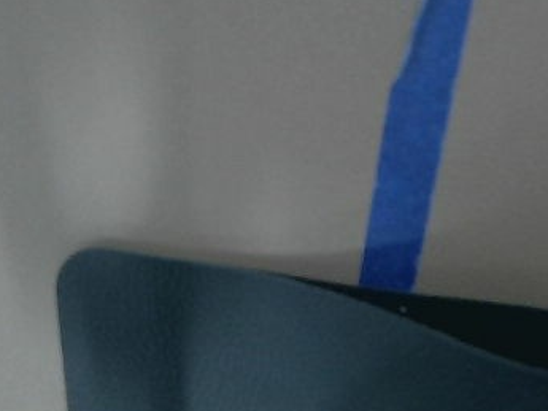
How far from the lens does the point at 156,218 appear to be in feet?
0.462

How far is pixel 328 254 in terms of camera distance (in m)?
0.136

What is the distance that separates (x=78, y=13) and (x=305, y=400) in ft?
0.263

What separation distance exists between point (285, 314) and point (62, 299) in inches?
1.83

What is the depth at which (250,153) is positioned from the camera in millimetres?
132

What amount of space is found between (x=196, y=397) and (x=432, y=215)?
58mm

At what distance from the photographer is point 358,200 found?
0.131 meters

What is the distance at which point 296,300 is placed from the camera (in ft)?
0.429

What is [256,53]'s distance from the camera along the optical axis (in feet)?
0.410

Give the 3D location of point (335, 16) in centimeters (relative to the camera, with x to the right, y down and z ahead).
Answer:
(1.0, -3.1, 12.0)

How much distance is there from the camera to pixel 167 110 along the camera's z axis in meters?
0.132

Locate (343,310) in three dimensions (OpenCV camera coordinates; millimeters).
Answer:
(12, 18, 127)

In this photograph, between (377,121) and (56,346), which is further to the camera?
(56,346)

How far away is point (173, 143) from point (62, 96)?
0.072ft

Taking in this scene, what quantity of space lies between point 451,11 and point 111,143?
64mm

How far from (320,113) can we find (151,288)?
0.152 ft

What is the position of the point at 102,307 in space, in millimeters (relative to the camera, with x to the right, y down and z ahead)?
(-34, 20, 144)

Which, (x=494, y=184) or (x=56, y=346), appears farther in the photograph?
(x=56, y=346)

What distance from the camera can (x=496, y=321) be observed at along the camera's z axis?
129 mm

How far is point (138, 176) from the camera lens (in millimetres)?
138
